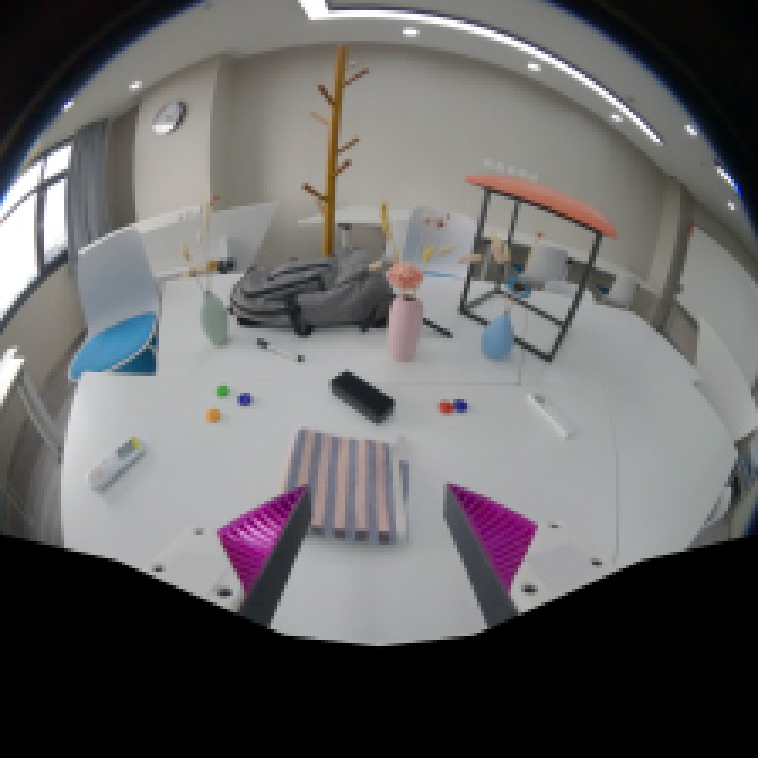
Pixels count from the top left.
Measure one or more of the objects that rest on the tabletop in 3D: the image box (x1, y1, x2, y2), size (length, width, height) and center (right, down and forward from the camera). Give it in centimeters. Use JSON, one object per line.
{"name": "striped cloth", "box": [281, 430, 406, 541], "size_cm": [18.5, 18.4, 2.1], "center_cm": [-5.5, 16.3, 44.1]}

